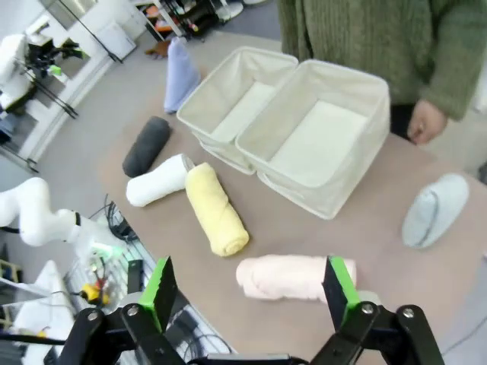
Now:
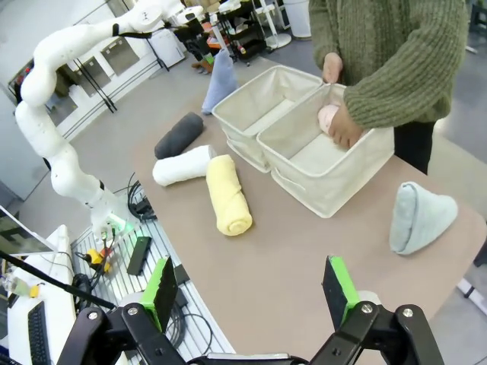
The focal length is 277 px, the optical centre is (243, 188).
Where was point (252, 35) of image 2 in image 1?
[202, 10]
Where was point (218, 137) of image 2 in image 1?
[189, 139]
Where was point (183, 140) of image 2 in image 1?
[151, 150]
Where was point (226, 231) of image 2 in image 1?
[223, 253]
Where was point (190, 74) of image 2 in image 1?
[145, 62]
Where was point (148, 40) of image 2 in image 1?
[96, 37]
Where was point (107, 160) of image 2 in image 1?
[79, 170]
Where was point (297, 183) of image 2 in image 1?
[292, 189]
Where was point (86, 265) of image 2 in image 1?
[84, 301]
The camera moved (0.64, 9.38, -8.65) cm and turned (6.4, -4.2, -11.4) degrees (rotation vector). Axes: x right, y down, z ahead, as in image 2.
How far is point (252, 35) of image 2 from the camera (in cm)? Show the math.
In image 1: (202, 10)
Lens distortion: too large to triangulate
Depth by eye ≈ 303.4 cm
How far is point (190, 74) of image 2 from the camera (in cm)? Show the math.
In image 1: (145, 62)
Lens distortion: too large to triangulate
Depth by eye ≈ 342.7 cm
